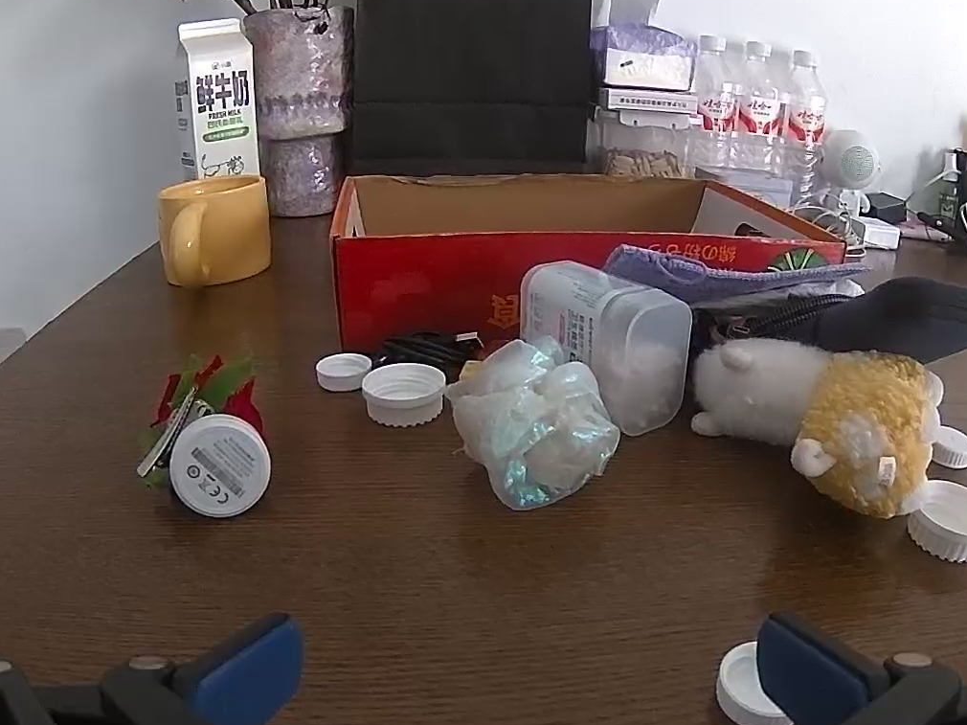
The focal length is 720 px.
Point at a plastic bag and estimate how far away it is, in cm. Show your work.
Pixel: (532, 419)
Opposite edges: (491, 357), (580, 486)
Size in the image = √((580 − 491)² + (486 − 357)²) = 157 px
True size ≈ 6.1 cm
Depth = focal length × true size / size in the image = 720 × 6.1 / 157 = 28.0 cm
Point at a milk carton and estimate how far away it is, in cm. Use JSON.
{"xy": [213, 86], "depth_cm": 60.6}
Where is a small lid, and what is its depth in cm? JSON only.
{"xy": [739, 691], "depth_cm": 19.2}
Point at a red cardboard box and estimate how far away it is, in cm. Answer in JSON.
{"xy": [426, 255], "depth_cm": 38.0}
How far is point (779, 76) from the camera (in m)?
0.776
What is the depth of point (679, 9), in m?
0.749
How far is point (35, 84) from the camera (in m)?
0.705
